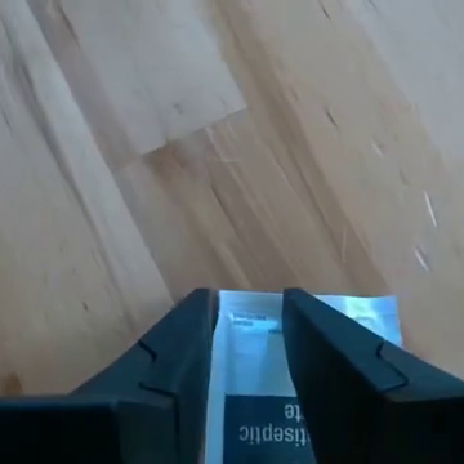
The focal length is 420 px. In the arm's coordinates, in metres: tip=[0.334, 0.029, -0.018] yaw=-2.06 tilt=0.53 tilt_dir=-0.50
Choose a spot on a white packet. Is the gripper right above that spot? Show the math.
White packet: pixel (254, 427)
Where the gripper would land: (252, 305)
Offset right in the picture ≈ -0.001 m
Offset up in the picture ≈ -0.029 m
Picture right, in the arm's axes = (cos(yaw), sin(yaw)) = (cos(-2.06), sin(-2.06)) = (-0.470, -0.883)
Picture up, in the arm's axes = (-sin(yaw), cos(yaw)) = (0.883, -0.470)
Move = offset right · picture right + offset up · picture up = -0.001 · (-0.470, -0.883) + (-0.029) · (0.883, -0.470) = (-0.025, 0.015) m
Target = tip + move = (0.334, 0.029) + (-0.025, 0.015) = (0.309, 0.044) m
Distance to move = √((-0.025)² + 0.015²) = 0.029 m
Lined up (within 0.02 m)? 0.029 ≥ 0.02, so no
